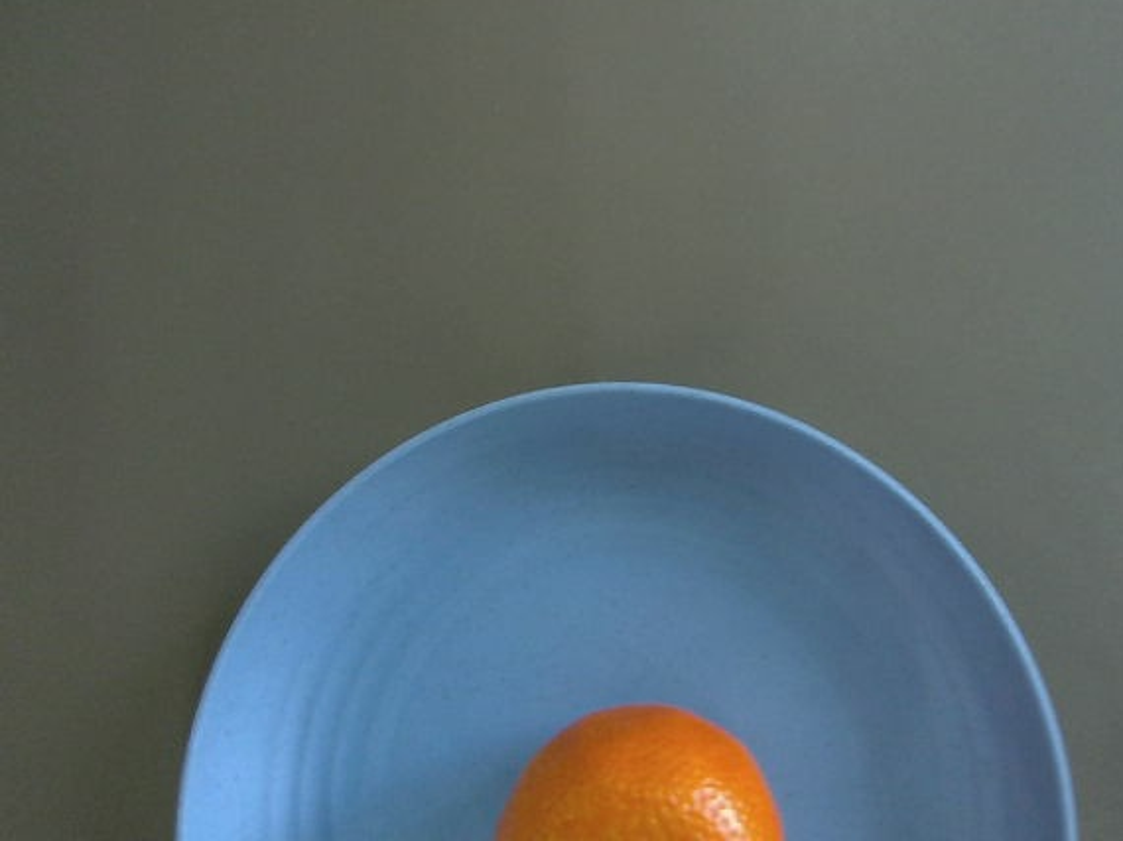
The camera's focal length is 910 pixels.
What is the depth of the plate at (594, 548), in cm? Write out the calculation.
Real span ≈ 20.4 cm
Edge pixels: (241, 612), (1009, 612)
Apparent span = 1009 - 241 = 768 px
Distance = focal length × real span / apparent span = 910 × 20.4 / 768 = 24.2 cm
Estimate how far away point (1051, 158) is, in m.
0.280
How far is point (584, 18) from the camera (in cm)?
29.7
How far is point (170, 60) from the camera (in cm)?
30.4
